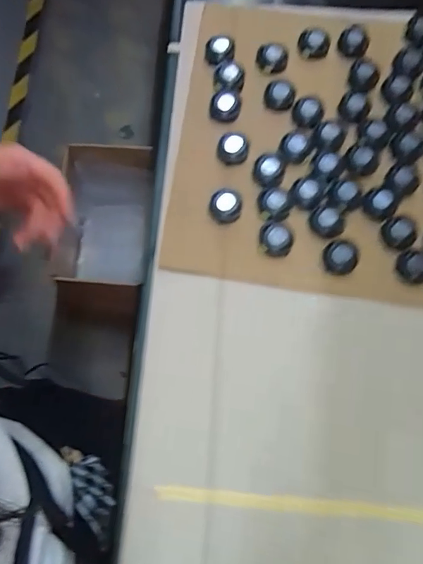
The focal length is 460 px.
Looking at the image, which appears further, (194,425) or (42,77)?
(42,77)

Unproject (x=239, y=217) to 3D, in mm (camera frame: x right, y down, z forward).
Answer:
(23, -55, 410)

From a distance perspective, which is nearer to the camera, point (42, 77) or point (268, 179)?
point (268, 179)

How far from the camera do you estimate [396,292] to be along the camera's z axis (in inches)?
15.94

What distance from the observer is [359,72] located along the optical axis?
46.8 cm

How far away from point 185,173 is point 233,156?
5.1 centimetres

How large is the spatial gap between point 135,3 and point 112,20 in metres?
0.09

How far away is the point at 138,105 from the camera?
4.282ft

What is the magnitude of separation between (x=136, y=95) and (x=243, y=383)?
1101 millimetres

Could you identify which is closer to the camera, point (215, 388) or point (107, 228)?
point (215, 388)

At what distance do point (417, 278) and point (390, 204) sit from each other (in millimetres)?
69

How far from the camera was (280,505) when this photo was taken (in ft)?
1.13

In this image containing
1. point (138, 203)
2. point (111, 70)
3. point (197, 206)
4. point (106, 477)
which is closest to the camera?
point (197, 206)

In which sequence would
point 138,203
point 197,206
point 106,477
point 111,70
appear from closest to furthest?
point 197,206 < point 106,477 < point 138,203 < point 111,70

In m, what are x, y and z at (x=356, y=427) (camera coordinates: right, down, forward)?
(0.123, 0.126, 0.406)

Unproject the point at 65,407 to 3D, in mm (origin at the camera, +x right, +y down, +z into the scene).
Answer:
(-167, 144, 511)

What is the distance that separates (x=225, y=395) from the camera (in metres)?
0.43

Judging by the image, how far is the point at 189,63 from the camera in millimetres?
472

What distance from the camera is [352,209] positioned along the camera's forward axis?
1.385ft

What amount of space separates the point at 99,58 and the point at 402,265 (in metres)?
1.25

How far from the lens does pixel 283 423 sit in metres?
0.42

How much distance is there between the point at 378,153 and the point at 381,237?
83 millimetres

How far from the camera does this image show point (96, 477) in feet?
1.48
